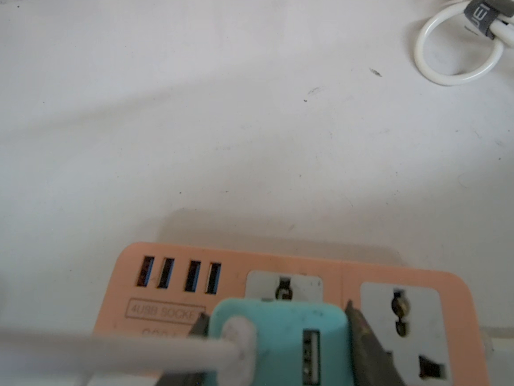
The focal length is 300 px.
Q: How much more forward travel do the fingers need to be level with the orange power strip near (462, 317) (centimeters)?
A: 2.5
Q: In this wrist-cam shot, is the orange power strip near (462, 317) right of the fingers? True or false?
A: True
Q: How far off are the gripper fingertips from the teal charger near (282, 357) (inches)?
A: 0.8
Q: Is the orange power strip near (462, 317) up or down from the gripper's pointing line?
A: down
